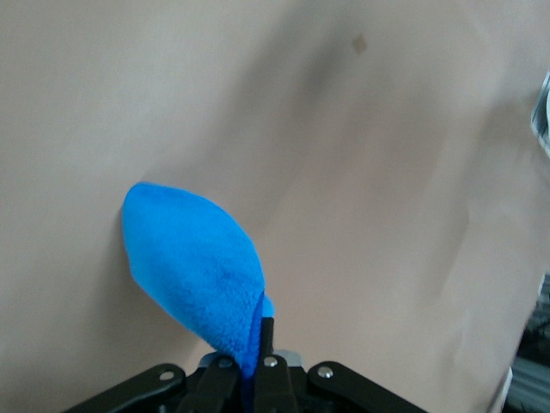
- Determine the distance from the towel at pixel (193, 268) to the point at (138, 310).
- 25.6 cm
- The point at (90, 231) from the point at (528, 145), distance?
- 93.3 cm
- Could you figure out which of the towel at pixel (193, 268) and the point at (138, 310) is farther away?
- the point at (138, 310)
